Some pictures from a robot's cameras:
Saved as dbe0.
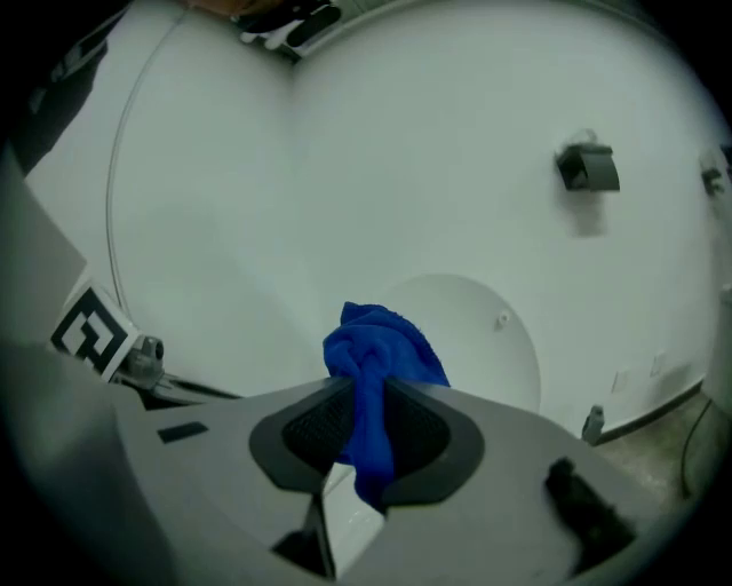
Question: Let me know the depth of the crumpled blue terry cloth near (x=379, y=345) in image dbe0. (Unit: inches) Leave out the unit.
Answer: 4.2

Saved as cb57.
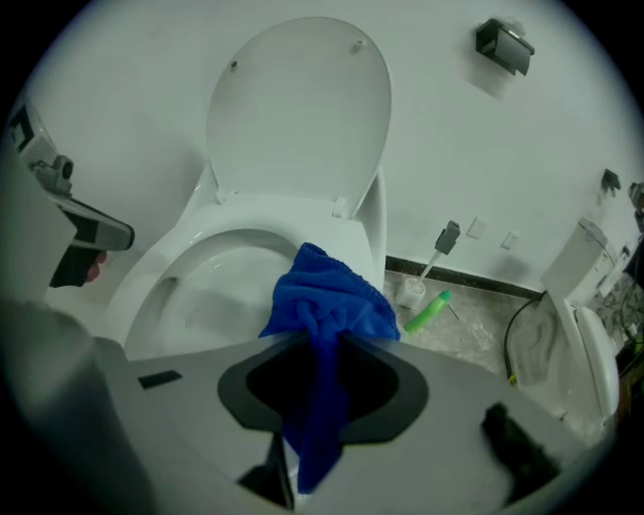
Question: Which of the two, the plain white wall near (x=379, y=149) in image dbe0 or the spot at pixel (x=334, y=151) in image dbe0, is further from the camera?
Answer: spot at pixel (x=334, y=151) in image dbe0

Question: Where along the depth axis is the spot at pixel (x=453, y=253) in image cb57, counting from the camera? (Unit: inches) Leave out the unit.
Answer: 24.2

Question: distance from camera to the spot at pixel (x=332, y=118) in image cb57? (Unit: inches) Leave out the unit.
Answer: 8.0

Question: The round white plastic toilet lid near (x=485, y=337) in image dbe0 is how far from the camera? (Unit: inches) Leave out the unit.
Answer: 9.6

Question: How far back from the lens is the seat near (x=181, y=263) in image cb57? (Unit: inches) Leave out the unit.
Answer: 8.8

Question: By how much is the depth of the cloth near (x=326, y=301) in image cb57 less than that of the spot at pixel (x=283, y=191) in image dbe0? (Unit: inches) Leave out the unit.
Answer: 23.8

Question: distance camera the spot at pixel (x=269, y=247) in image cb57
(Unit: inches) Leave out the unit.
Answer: 12.5

